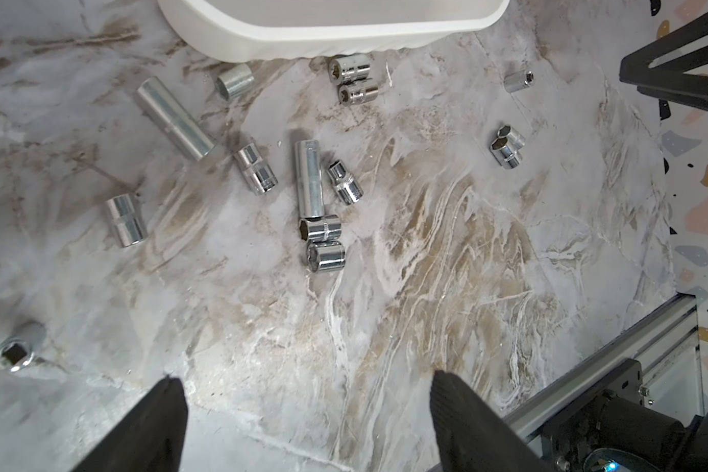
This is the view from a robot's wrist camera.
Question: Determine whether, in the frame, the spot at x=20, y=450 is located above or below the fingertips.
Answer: Below.

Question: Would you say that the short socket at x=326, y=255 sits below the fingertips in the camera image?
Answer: No.

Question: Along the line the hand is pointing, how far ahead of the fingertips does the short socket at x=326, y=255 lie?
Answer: Roughly 4.8 inches.

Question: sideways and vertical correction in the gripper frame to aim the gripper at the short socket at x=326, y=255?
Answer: 0.4 inches right / 1.7 inches down.

